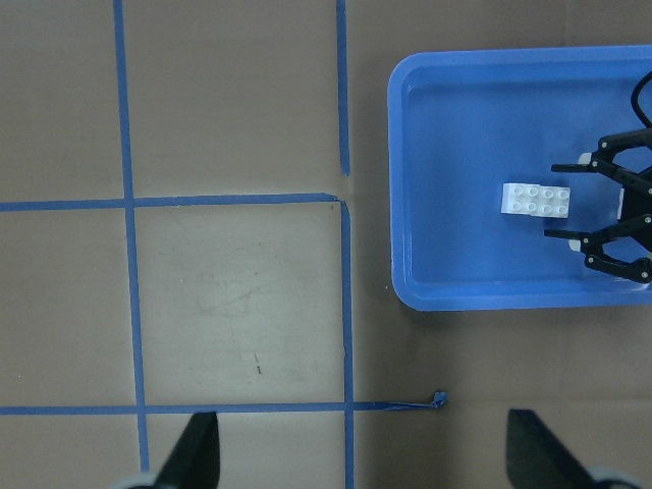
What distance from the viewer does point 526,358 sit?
1.755 feet

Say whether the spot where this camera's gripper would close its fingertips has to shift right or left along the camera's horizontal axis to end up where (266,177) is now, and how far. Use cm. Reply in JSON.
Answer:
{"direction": "left", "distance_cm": 8.1}

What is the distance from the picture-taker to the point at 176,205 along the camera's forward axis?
0.527 metres

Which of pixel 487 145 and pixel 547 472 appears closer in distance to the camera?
pixel 547 472

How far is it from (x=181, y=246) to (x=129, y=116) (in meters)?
0.153

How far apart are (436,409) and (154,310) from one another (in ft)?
1.121

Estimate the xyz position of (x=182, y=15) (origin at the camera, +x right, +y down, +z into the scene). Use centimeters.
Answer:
(-15.7, -24.9, 50.9)

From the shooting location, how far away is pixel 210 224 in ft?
1.733

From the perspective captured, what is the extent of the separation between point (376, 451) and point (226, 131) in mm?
402

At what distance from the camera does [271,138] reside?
1.701 feet

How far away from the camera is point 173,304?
0.537 meters

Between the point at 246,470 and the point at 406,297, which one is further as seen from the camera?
the point at 246,470

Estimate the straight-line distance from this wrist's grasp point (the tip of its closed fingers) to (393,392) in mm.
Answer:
401

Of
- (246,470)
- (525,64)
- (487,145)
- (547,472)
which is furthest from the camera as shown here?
(246,470)

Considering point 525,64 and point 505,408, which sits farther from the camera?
point 505,408

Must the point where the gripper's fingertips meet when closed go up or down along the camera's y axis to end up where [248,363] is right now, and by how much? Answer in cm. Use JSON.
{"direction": "down", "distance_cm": 7.6}

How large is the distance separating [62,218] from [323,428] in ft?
1.247

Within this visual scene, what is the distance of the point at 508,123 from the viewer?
511mm

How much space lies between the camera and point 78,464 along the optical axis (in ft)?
1.822

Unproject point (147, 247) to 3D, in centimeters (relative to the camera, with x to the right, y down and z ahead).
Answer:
(-20.4, 0.1, 53.2)

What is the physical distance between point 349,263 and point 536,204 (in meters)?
0.208

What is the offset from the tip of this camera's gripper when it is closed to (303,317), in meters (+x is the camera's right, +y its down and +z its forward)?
(-0.041, 0.023, 0.375)

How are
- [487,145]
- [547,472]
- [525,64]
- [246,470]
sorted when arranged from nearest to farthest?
[547,472] < [525,64] < [487,145] < [246,470]

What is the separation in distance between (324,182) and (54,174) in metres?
0.302

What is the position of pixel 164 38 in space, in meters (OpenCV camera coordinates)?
(-0.178, -0.226, 0.511)

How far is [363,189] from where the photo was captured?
52.1 centimetres

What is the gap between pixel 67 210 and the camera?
1.738ft
